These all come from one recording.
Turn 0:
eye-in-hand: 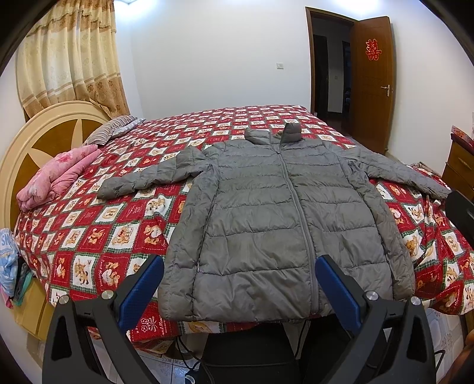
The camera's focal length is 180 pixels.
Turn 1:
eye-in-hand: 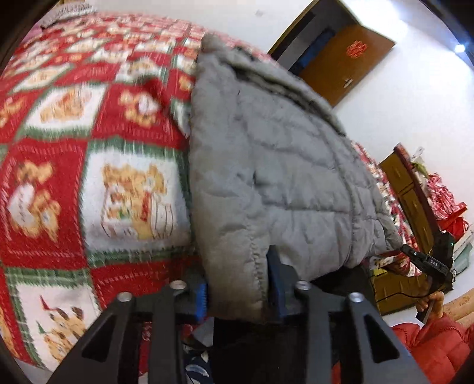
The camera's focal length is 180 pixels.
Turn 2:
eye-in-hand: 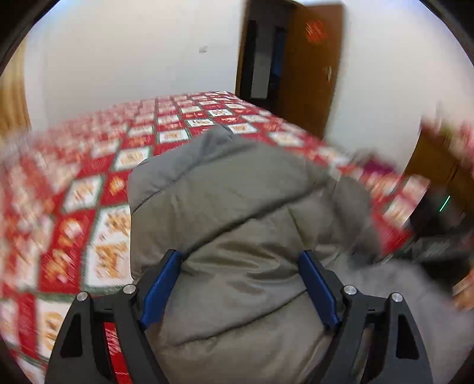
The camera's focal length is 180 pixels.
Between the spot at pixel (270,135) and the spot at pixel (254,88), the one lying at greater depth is the spot at pixel (254,88).
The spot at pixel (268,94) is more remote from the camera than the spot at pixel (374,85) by 2549 mm.
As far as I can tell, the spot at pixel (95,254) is 178 mm from the camera.
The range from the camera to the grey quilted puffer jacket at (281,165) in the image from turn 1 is 188 mm.
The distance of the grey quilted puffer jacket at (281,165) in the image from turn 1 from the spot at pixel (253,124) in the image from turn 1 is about 62 mm.
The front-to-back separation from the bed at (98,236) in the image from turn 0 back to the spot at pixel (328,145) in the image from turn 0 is 226 mm.
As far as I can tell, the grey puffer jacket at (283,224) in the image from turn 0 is 306 mm from the camera.
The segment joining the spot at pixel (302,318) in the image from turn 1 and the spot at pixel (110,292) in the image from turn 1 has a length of 118 mm.
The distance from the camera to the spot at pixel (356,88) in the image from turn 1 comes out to 1680 mm.
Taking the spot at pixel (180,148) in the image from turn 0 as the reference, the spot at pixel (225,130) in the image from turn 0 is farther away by 119 mm.
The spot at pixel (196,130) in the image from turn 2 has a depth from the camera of 497 mm.
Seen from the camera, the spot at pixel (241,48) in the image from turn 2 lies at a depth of 1610 mm.
